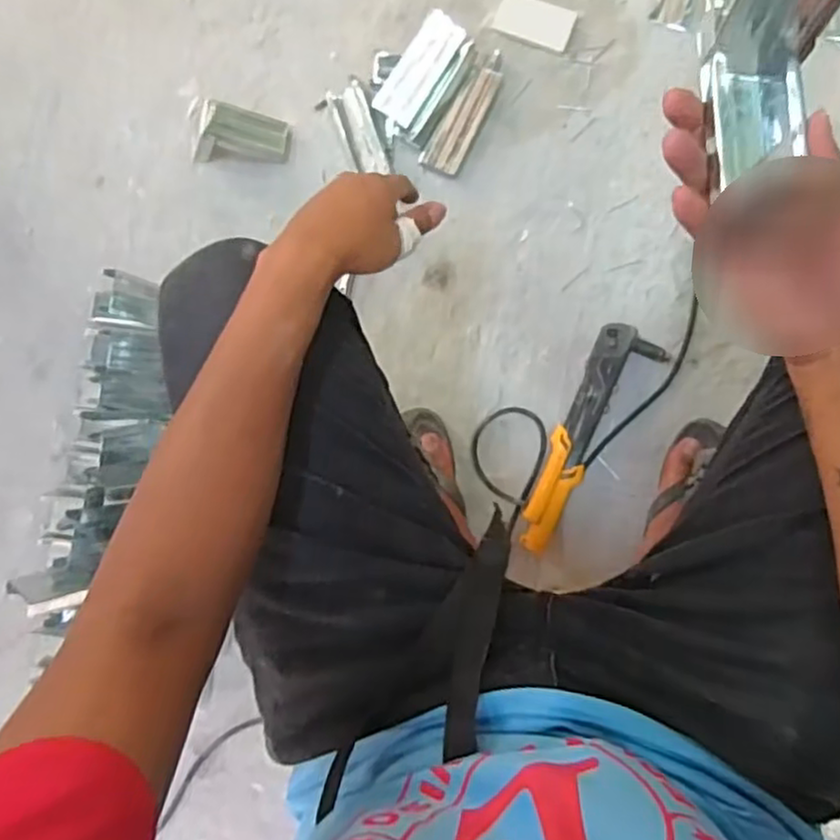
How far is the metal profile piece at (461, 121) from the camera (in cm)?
82.9
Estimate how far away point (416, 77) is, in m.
0.806
